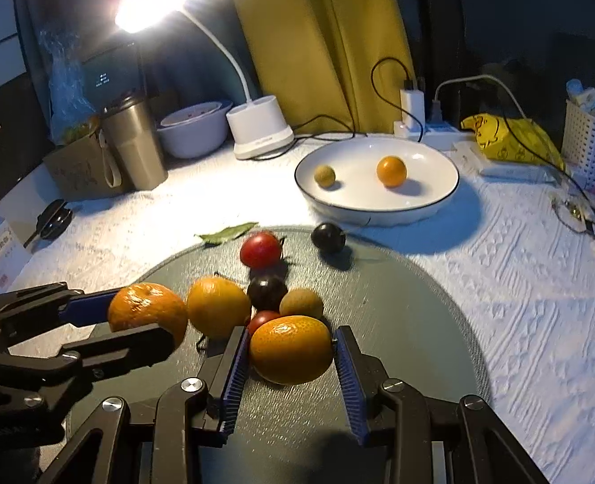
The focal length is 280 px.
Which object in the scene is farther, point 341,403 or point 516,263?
point 516,263

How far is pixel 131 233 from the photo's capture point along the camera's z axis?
1.052ft

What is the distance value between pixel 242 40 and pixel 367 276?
0.442 metres

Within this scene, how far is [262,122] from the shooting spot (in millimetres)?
434

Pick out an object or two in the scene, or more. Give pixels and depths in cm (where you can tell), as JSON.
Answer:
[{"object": "greenish-yellow fruit", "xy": [301, 304], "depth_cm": 16.6}, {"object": "small yellowish fruit", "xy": [324, 175], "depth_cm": 29.6}, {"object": "white plate", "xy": [429, 201]}, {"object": "green leaf", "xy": [228, 233], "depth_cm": 27.5}, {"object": "small orange fruit", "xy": [391, 171], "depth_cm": 26.7}, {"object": "red tomato", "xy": [264, 320]}]

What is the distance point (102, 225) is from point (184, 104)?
329 mm

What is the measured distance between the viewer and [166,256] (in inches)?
10.55

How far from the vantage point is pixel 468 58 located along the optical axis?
0.330 m

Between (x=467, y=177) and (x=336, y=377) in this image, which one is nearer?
(x=336, y=377)

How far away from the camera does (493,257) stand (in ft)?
0.632

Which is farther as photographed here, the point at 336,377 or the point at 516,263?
the point at 516,263

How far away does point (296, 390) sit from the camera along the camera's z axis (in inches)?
5.69

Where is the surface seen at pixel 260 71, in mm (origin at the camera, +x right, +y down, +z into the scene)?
(-62, -301, 416)

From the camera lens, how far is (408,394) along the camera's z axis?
0.227ft

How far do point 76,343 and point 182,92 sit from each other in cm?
58.6

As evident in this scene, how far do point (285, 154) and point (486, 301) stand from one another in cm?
34.8

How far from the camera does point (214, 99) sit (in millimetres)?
504

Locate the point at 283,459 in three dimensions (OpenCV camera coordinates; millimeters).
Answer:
(-7, 114, 112)
